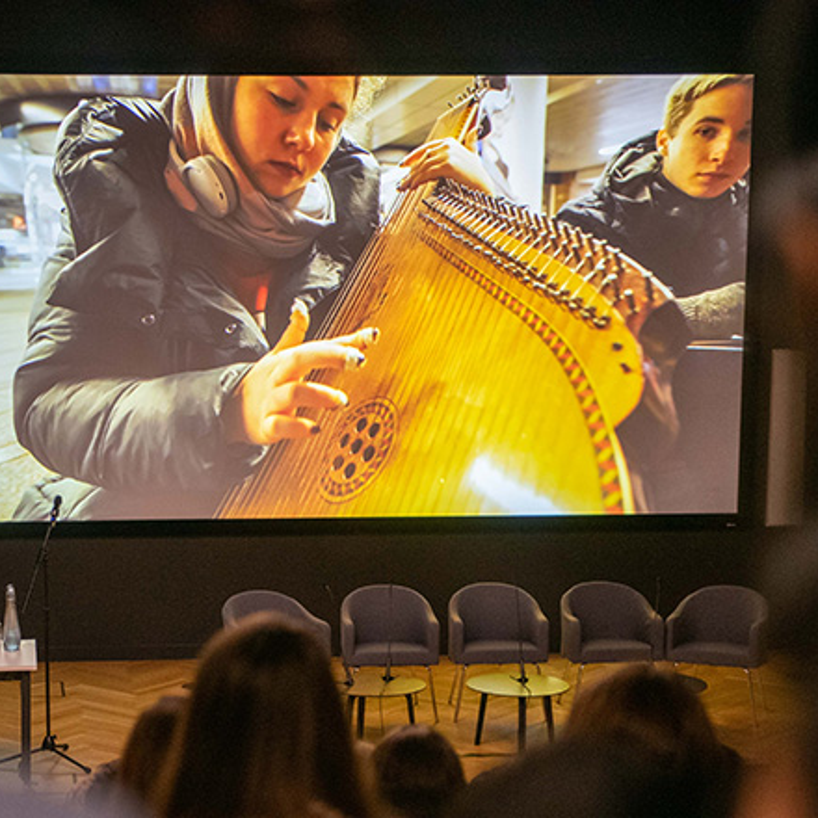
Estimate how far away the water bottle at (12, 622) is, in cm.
547.3
